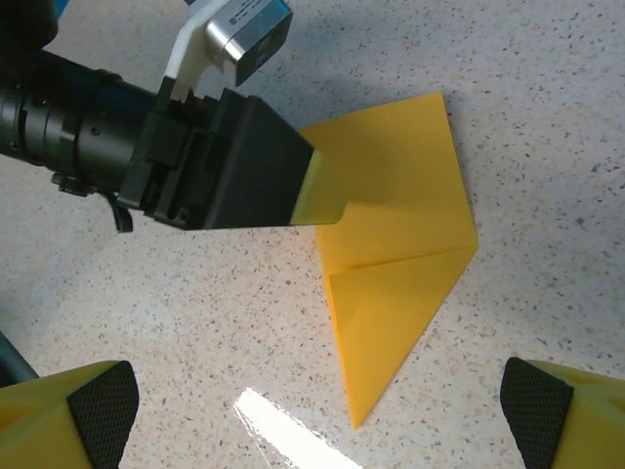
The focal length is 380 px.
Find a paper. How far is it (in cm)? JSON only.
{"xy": [397, 251], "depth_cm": 24.2}
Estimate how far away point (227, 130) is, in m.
0.16
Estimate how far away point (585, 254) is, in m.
0.20
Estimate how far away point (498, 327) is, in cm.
21.0
